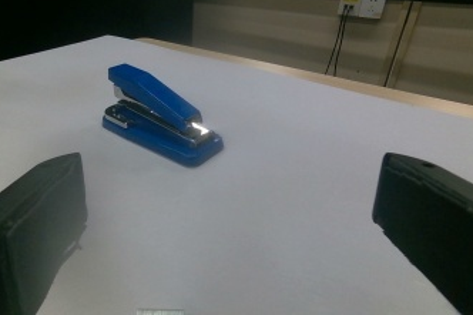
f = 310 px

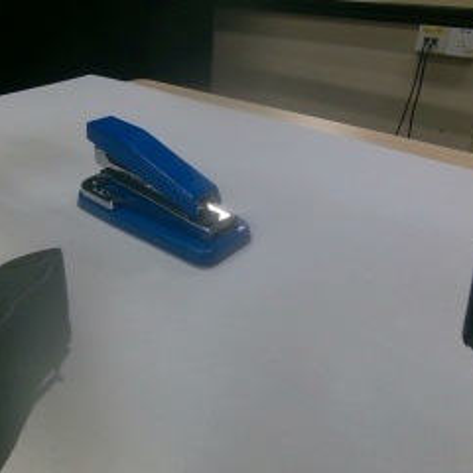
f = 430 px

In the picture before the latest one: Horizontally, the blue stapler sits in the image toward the left.
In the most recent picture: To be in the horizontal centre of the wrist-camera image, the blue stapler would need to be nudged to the right.
